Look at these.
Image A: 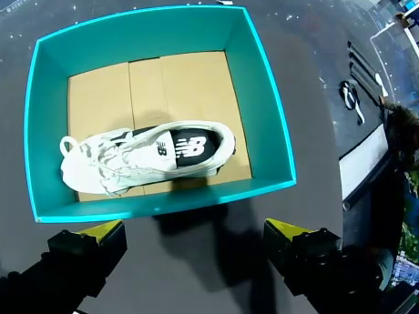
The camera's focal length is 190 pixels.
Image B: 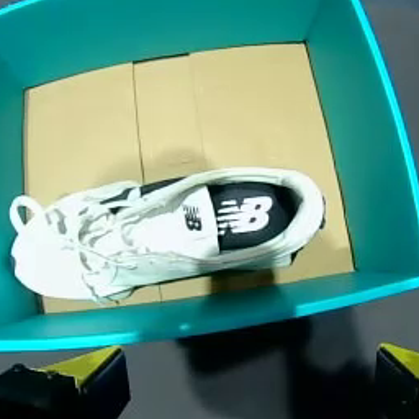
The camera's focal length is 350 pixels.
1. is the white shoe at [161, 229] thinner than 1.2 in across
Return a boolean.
False
